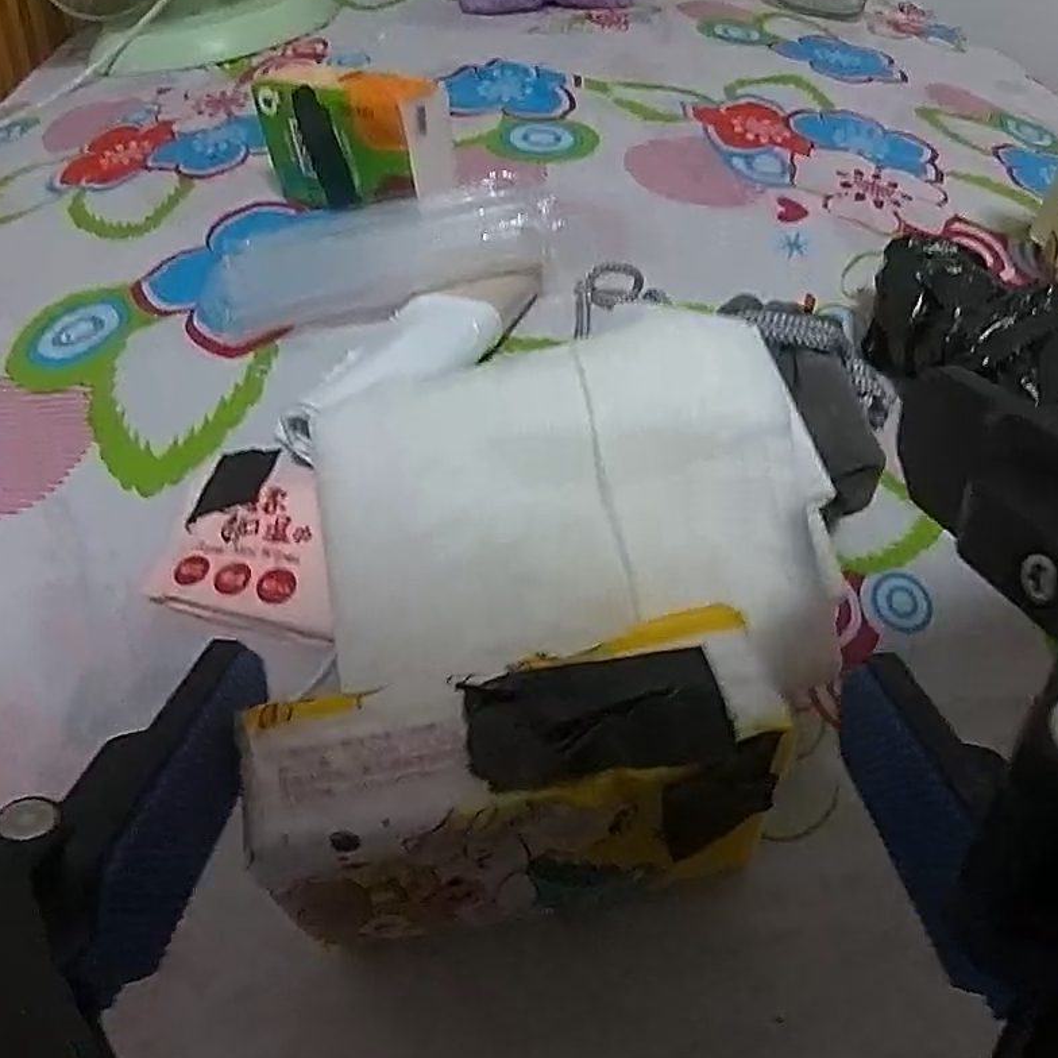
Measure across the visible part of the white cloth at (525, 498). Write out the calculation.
Actual span ≈ 9.0 cm
Edges: (321, 496), (824, 501)
Apparent span = √((824 − 321)² + (501 − 496)²) = 503 px
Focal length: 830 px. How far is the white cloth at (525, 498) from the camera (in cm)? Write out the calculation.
Distance from the camera = focal length × actual span ÷ apparent span = 830 × 9.0 ÷ 503 = 14.9 cm
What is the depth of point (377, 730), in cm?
9.8
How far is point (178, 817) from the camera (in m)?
0.079
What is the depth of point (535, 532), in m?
0.138
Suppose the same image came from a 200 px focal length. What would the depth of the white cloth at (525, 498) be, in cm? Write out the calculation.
Distance from the camera = focal length × actual span ÷ apparent span = 200 × 9.0 ÷ 503 = 3.6 cm
